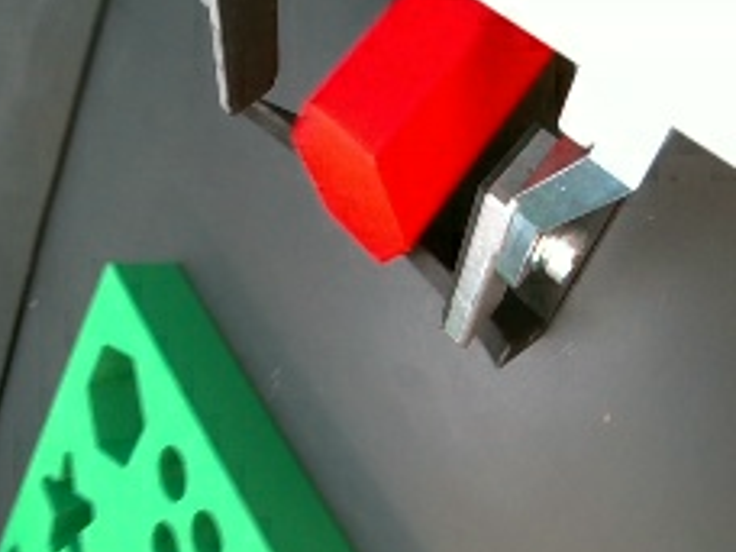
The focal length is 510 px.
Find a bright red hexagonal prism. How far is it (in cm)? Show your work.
Location: (411, 111)
Edge pixels: (343, 64), (472, 160)
Size in pixels = √((472 − 343)² + (160 − 64)²) = 161 px
True size ≈ 4.6 cm
Distance from the camera = focal length × true size ÷ size in pixels = 510 × 4.6 ÷ 161 = 14.6 cm
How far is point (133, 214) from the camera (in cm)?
34.9
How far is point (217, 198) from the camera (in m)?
0.306
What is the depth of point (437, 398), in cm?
23.4
